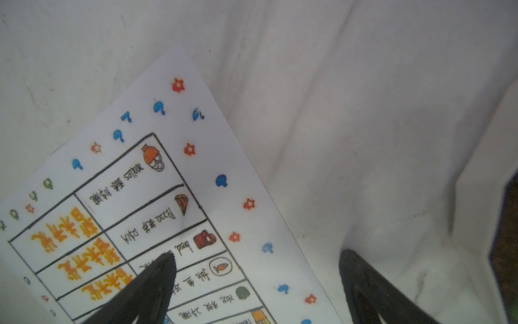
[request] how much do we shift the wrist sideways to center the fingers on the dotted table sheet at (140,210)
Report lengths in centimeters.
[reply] Estimate: 7.3 cm to the left.
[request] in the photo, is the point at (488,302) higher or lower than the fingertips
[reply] In the photo, the point at (488,302) appears lower than the fingertips.
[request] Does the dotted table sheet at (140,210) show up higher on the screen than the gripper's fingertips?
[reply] Yes.
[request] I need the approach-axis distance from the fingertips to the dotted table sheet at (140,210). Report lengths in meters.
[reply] I'd say 0.025 m.
